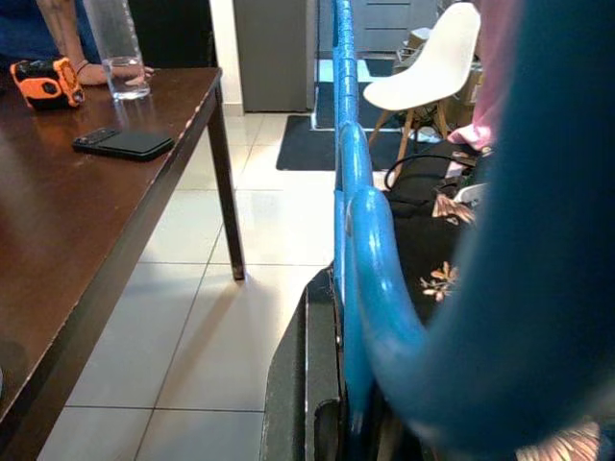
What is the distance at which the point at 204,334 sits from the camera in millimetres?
1162

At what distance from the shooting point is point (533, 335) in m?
0.039

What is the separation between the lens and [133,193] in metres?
0.467

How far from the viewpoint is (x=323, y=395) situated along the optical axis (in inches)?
2.43

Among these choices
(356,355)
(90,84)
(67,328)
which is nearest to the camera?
(356,355)

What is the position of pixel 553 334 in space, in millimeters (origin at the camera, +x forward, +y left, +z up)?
(38, -24, -11)

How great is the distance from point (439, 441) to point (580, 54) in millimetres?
48

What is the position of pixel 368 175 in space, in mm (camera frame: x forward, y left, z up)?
(82, -13, 11)

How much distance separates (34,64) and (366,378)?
2.631 ft

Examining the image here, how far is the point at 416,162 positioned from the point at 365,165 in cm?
55.5

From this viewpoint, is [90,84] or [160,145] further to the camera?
[90,84]

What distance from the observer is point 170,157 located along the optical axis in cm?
55.7

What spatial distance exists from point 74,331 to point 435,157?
0.508m

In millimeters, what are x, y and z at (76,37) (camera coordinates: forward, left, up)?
(771, 460, 374)

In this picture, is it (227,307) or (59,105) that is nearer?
(59,105)

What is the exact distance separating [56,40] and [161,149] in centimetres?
44.4

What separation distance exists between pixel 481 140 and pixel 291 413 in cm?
53.8

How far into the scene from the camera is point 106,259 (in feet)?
1.228

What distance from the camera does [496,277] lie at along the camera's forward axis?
41 mm

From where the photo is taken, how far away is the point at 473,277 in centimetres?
4.4

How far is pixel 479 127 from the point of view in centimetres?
53.5

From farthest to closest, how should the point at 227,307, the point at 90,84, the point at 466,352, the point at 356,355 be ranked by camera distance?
the point at 227,307
the point at 90,84
the point at 356,355
the point at 466,352

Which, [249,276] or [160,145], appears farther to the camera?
[249,276]
